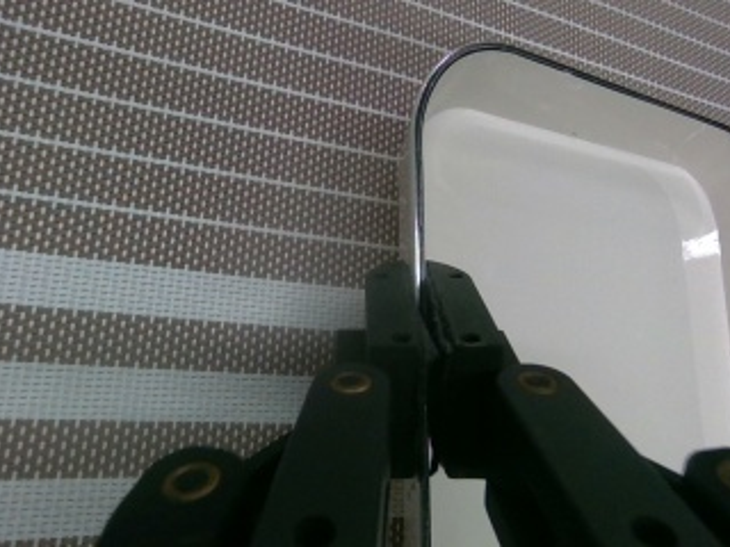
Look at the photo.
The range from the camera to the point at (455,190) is 0.142m.
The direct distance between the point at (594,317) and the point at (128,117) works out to 0.149m.
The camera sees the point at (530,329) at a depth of 0.147m.
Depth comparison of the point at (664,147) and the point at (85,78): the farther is the point at (664,147).
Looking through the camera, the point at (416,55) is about 0.145m away.
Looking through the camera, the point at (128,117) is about 0.114m away.
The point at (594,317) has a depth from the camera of 0.164m.
